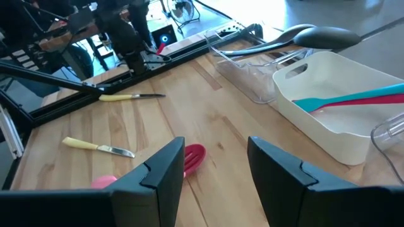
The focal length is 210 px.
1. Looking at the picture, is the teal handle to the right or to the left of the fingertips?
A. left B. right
B
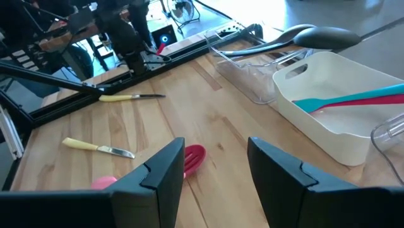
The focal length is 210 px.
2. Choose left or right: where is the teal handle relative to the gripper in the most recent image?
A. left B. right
B
